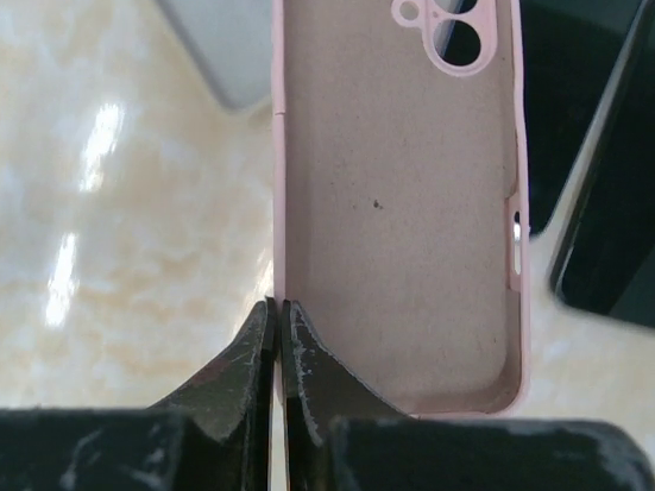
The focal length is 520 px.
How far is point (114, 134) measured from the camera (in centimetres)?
24.7

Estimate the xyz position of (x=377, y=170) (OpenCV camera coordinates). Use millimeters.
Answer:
(15, -22, 155)

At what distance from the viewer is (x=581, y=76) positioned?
227 mm

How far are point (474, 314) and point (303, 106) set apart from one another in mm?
81

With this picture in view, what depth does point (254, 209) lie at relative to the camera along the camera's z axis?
0.823ft

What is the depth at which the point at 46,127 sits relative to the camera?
24.7 cm

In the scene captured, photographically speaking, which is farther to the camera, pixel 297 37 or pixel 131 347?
pixel 131 347

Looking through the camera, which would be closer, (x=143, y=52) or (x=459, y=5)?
(x=459, y=5)

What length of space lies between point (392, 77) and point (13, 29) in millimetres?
202

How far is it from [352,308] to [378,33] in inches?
3.22

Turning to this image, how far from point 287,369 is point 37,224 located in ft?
0.716

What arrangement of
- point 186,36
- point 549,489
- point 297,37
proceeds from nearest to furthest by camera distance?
1. point 549,489
2. point 297,37
3. point 186,36

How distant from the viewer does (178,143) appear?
0.808 feet

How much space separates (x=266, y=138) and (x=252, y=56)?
0.038 m

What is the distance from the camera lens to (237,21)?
0.232 metres

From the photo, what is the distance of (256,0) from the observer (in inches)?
9.04

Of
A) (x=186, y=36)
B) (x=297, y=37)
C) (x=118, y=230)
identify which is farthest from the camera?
(x=118, y=230)

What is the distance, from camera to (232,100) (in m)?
0.238

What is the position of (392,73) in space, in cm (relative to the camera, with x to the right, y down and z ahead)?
(1.9, -5.1, 15.2)

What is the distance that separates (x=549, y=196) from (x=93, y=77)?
0.223 metres

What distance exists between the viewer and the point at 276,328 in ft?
0.392

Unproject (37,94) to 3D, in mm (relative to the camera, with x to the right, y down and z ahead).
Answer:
(-145, -75, 245)

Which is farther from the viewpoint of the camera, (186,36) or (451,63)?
(186,36)
